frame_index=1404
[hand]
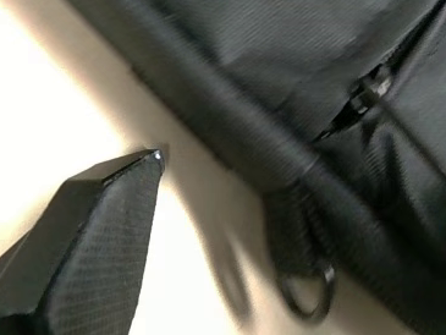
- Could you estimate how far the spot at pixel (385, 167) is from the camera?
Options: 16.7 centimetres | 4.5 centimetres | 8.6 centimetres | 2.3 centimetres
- 8.6 centimetres
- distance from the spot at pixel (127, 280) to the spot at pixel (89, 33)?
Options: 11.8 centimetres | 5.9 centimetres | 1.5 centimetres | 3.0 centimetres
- 5.9 centimetres
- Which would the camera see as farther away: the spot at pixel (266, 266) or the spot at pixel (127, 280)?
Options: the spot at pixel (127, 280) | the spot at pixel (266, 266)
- the spot at pixel (266, 266)
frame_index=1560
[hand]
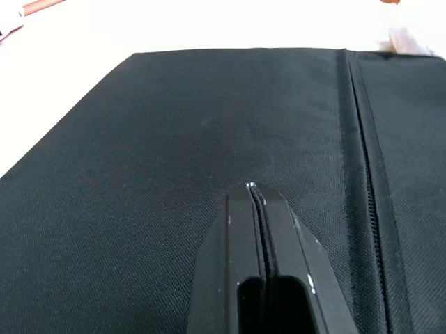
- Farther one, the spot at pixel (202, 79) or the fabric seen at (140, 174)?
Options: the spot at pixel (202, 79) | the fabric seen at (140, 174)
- the spot at pixel (202, 79)
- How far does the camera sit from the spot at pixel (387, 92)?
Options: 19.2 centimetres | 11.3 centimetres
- 19.2 centimetres
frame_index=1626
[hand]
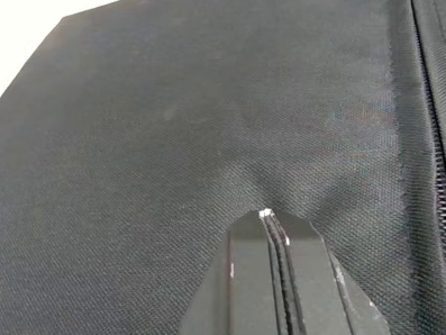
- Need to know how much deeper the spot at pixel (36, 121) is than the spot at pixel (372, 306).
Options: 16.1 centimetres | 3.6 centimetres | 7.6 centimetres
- 16.1 centimetres
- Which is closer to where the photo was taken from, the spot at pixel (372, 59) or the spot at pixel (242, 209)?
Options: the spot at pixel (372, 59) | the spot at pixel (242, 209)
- the spot at pixel (242, 209)
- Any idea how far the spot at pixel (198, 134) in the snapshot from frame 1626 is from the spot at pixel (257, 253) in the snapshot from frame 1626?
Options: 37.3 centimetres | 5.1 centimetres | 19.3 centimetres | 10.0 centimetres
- 10.0 centimetres
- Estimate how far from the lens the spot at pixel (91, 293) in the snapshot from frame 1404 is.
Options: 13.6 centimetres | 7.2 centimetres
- 7.2 centimetres
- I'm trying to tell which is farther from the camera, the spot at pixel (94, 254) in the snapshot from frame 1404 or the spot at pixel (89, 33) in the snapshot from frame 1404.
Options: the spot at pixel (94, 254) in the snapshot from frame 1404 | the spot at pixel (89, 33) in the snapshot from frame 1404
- the spot at pixel (89, 33) in the snapshot from frame 1404
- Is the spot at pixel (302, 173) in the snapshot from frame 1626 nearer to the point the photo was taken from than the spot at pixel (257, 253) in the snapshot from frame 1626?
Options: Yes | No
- No
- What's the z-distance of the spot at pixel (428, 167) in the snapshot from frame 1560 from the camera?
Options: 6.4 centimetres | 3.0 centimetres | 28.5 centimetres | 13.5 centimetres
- 13.5 centimetres
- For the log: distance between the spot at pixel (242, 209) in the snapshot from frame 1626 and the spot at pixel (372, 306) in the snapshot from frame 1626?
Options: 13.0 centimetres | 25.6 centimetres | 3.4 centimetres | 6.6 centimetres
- 6.6 centimetres
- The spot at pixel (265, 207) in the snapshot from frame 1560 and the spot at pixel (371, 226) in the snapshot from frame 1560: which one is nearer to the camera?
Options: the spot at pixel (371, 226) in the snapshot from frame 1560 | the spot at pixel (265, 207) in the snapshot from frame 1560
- the spot at pixel (265, 207) in the snapshot from frame 1560
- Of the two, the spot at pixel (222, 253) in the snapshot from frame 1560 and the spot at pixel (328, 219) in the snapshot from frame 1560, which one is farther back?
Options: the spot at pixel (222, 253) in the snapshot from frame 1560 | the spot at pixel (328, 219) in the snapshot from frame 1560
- the spot at pixel (328, 219) in the snapshot from frame 1560
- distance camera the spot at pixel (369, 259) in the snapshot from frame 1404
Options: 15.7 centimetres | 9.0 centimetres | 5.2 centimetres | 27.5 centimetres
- 9.0 centimetres
